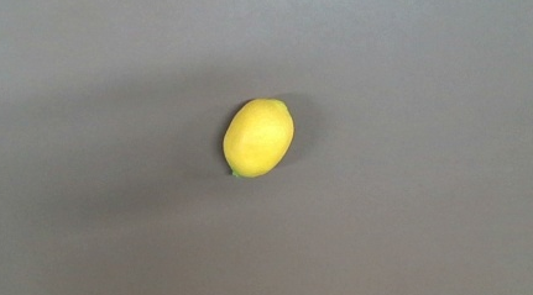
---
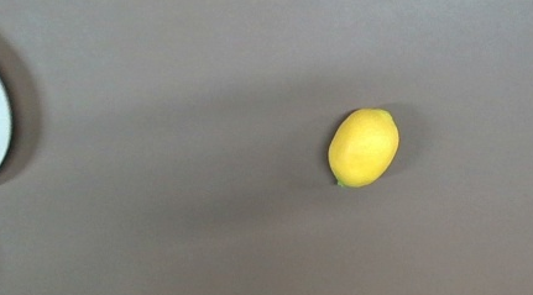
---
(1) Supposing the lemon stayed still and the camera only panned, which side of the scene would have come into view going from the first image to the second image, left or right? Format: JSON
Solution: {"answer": "left"}
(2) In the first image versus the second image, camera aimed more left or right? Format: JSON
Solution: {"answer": "right"}
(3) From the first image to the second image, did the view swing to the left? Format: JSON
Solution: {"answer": "yes"}
